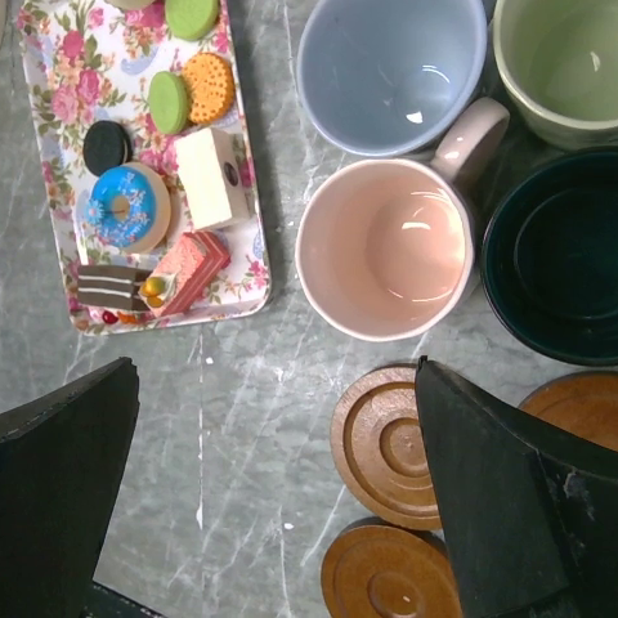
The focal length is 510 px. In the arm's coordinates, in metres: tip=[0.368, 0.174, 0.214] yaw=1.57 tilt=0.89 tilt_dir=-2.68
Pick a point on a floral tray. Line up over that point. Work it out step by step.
Floral tray: pixel (94, 54)
Where the gripper would land: (406, 320)
Offset right in the image ≈ -0.285 m
Offset up in the image ≈ 0.201 m
Image right, in the arm's axes = (cos(yaw), sin(yaw)) = (cos(1.57), sin(1.57)) = (0.001, 1.000)
Image up, in the arm's axes = (-sin(yaw), cos(yaw)) = (-1.000, 0.001)
Move = offset right * image right + offset up * image up = -0.285 * (0.001, 1.000) + 0.201 * (-1.000, 0.001) = (-0.201, -0.285) m
Goal = tip + move = (0.368, 0.174) + (-0.201, -0.285) = (0.167, -0.111) m
Distance to move = sqrt((-0.201)^2 + (-0.285)^2) = 0.349 m
Lined up before the move (within 0.02 m)? 0.349 >= 0.02, so no
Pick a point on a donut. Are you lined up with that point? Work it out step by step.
Donut: pixel (128, 205)
Where the gripper would land: (406, 320)
Offset right in the image ≈ -0.222 m
Offset up in the image ≈ 0.071 m
Image right, in the arm's axes = (cos(yaw), sin(yaw)) = (cos(1.57), sin(1.57)) = (0.001, 1.000)
Image up, in the arm's axes = (-sin(yaw), cos(yaw)) = (-1.000, 0.001)
Move = offset right * image right + offset up * image up = -0.222 * (0.001, 1.000) + 0.071 * (-1.000, 0.001) = (-0.071, -0.222) m
Goal = tip + move = (0.368, 0.174) + (-0.071, -0.222) = (0.297, -0.048) m
Distance to move = sqrt((-0.071)^2 + (-0.222)^2) = 0.233 m
Lined up (within 0.02 m)? 0.233 >= 0.02, so no
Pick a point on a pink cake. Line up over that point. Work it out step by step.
Pink cake: pixel (195, 260)
Where the gripper would land: (406, 320)
Offset right in the image ≈ -0.160 m
Offset up in the image ≈ 0.030 m
Image right, in the arm's axes = (cos(yaw), sin(yaw)) = (cos(1.57), sin(1.57)) = (0.001, 1.000)
Image up, in the arm's axes = (-sin(yaw), cos(yaw)) = (-1.000, 0.001)
Move = offset right * image right + offset up * image up = -0.160 * (0.001, 1.000) + 0.030 * (-1.000, 0.001) = (-0.030, -0.160) m
Goal = tip + move = (0.368, 0.174) + (-0.030, -0.160) = (0.338, 0.014) m
Distance to move = sqrt((-0.030)^2 + (-0.160)^2) = 0.163 m
Lined up before the move (within 0.02 m)? 0.163 >= 0.02, so no
